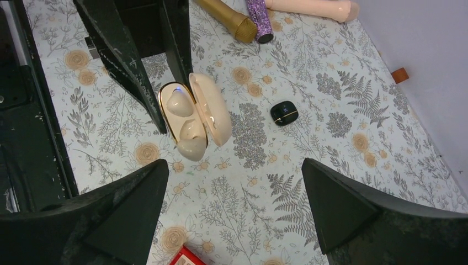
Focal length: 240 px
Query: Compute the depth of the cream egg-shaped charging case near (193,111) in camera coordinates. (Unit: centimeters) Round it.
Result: 17 cm
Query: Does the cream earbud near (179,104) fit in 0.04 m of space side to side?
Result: yep
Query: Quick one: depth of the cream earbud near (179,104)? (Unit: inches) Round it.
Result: 6 in
